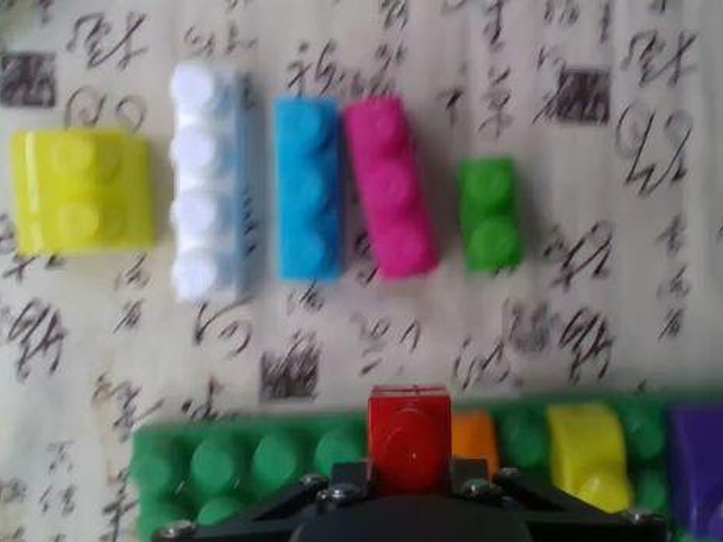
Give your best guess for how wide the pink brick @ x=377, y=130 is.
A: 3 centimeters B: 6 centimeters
A: 3 centimeters
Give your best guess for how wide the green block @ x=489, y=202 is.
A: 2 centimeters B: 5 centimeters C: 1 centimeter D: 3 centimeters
D: 3 centimeters
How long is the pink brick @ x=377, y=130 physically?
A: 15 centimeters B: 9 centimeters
B: 9 centimeters
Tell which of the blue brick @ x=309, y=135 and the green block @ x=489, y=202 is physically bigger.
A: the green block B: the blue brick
B: the blue brick
